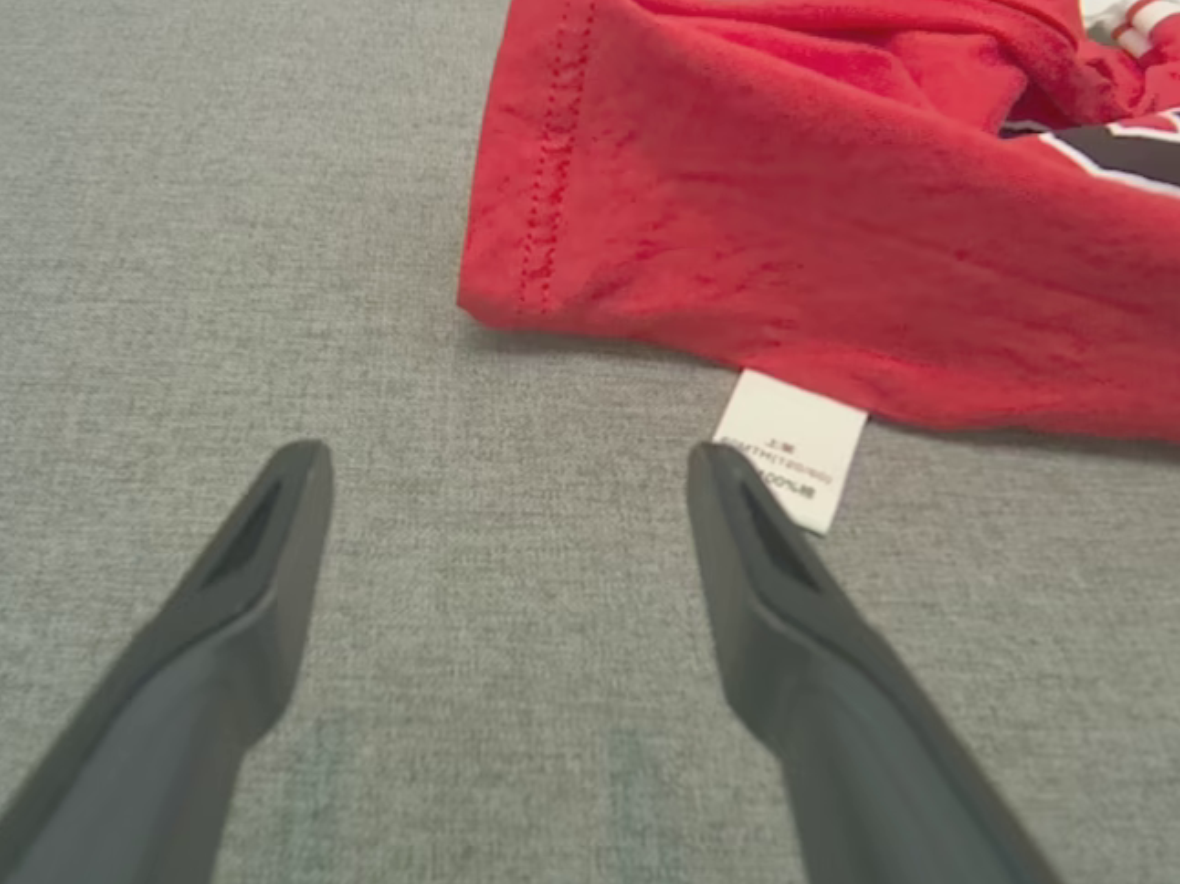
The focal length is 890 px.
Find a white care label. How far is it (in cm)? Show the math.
Position in the image: (786, 426)
Edges: (717, 427), (845, 474)
Size in the image = sqrt((845 - 717)^2 + (474 - 427)^2) = 136 px
Real size ≈ 2.6 cm
Distance = focal length * real size / size in the image = 890 * 2.6 / 136 = 17.0 cm
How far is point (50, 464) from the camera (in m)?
0.166
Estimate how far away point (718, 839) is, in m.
0.132
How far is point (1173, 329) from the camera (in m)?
0.157
